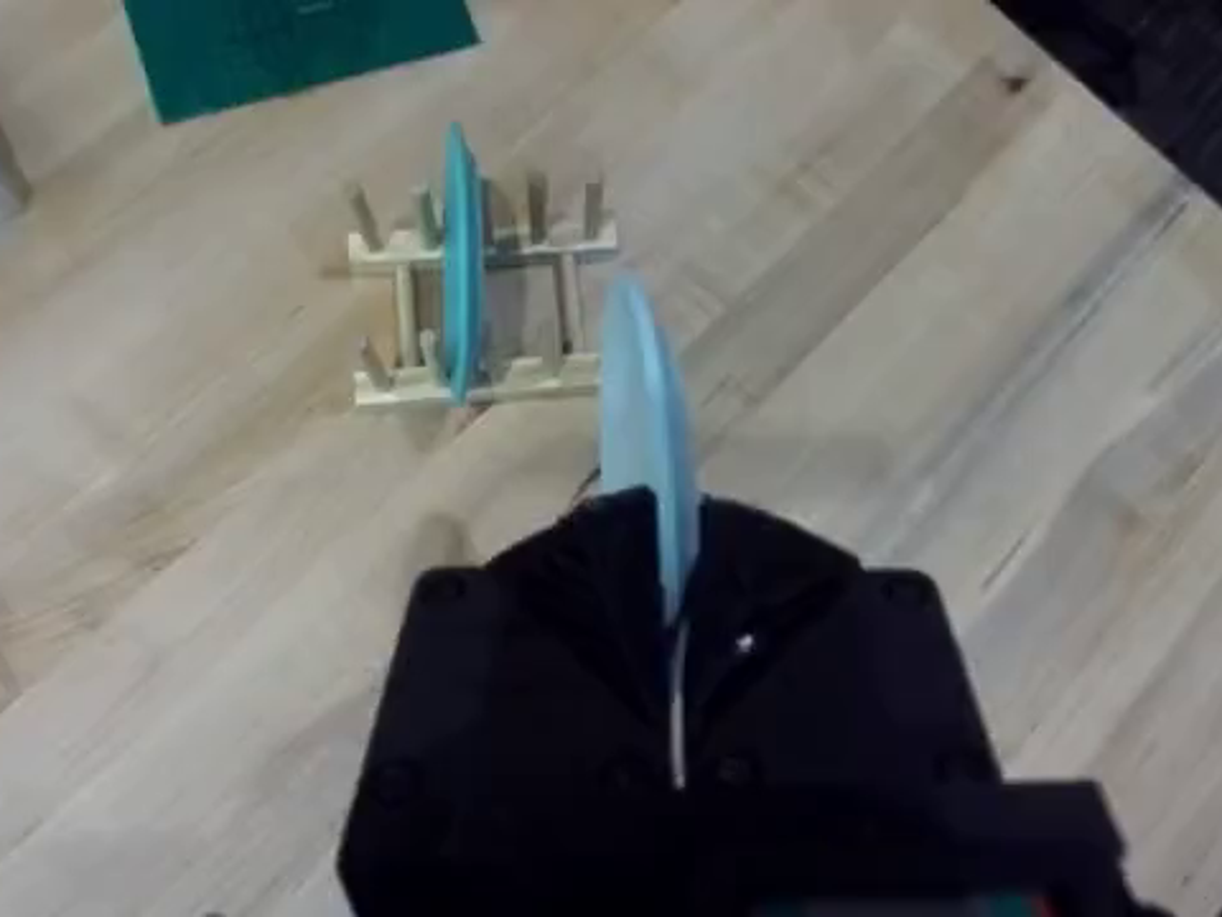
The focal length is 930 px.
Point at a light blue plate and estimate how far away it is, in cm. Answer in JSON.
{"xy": [464, 189], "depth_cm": 33.9}
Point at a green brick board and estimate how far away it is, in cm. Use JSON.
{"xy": [232, 52], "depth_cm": 46.3}
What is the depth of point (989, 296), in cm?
48.4
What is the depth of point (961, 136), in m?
0.504
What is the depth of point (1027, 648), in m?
0.443
